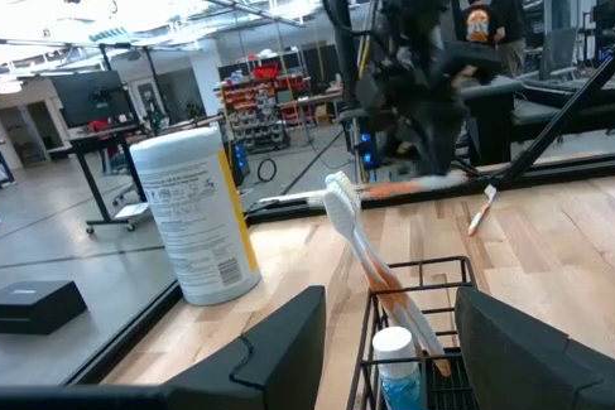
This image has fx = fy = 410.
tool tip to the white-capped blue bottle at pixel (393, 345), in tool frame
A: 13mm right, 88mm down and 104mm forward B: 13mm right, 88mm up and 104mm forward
A
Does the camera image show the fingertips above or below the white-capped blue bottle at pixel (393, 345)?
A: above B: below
A
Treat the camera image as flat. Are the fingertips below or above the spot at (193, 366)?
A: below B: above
B
